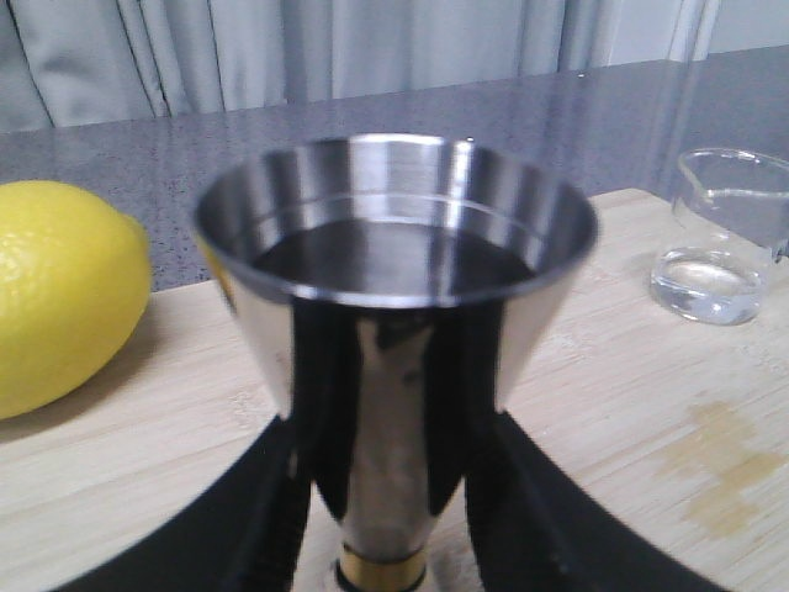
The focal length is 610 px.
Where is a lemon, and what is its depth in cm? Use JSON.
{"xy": [75, 268], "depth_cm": 18.2}
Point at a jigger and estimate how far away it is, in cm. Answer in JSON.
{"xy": [392, 268], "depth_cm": 9.1}
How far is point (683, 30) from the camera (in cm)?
81.8
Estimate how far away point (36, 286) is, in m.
0.17
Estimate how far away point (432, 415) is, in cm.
7.1
